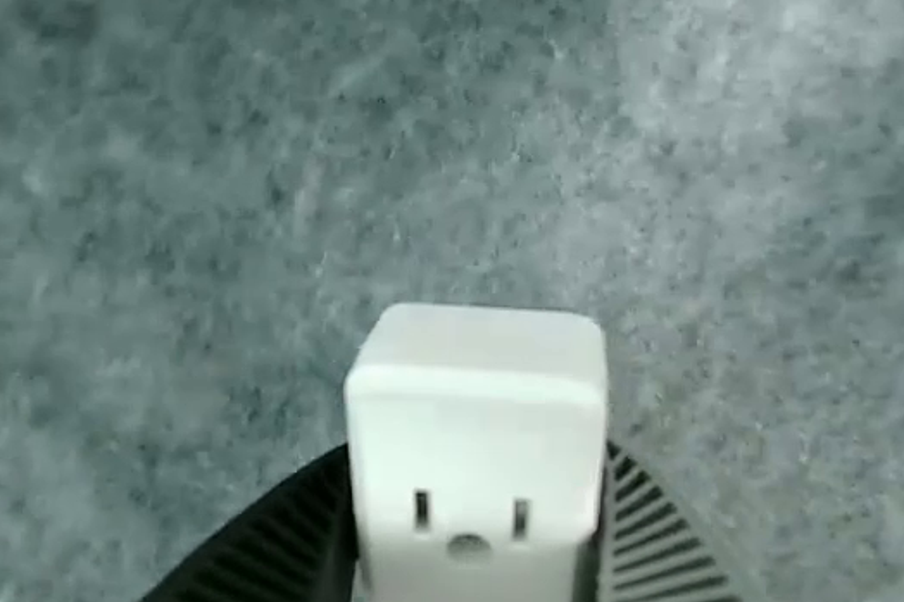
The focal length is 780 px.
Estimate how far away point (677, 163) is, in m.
0.128
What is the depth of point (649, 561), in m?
0.095
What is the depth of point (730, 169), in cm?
12.8
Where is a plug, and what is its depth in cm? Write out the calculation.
Pixel: (475, 404)
Opposite edges: (354, 495), (597, 509)
Span in pixels = √((597 - 354)² + (509 - 495)²) = 243 px
True span ≈ 3.2 cm
Depth = focal length · true span / span in pixels = 780 · 3.2 / 243 = 10.3 cm
